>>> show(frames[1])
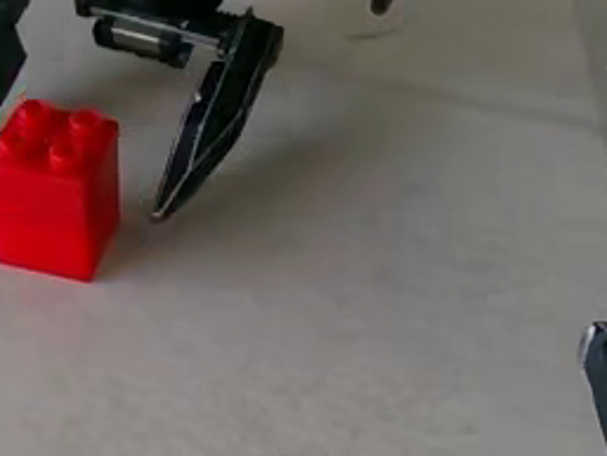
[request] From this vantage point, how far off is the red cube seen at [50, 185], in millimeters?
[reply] 255 millimeters
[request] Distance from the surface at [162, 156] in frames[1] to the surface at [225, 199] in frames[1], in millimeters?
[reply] 31 millimeters
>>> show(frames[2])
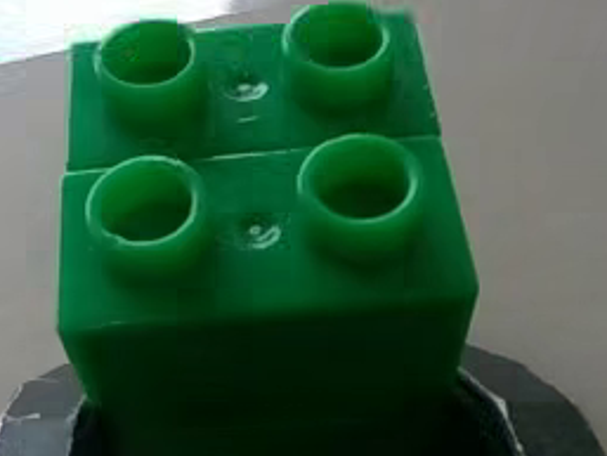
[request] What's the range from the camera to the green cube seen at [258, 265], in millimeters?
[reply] 78 millimeters
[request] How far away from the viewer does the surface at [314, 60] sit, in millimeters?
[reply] 95 millimeters
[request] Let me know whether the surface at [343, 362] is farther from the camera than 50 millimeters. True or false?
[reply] true
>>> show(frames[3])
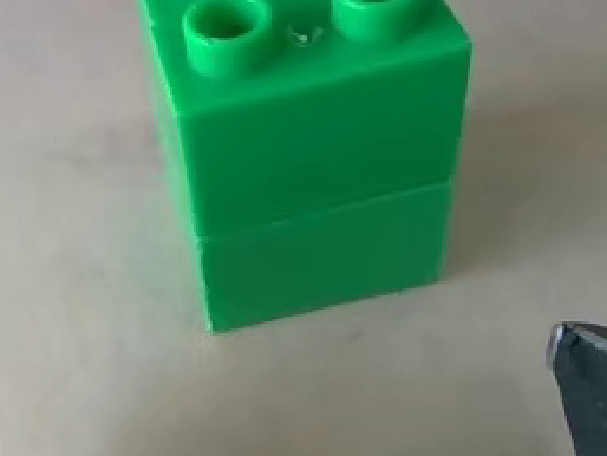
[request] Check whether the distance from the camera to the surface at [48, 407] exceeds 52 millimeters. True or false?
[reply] true
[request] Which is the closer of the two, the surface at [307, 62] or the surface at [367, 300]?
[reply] the surface at [307, 62]
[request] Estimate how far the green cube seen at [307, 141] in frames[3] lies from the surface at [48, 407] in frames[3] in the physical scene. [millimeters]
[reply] 49 millimeters
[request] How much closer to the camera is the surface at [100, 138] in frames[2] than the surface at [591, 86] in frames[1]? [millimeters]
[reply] 301 millimeters
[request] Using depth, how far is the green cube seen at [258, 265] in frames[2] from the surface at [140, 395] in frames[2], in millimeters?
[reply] 17 millimeters
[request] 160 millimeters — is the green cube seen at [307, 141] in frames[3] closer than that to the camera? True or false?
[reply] true
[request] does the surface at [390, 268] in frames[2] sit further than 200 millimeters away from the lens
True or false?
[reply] false
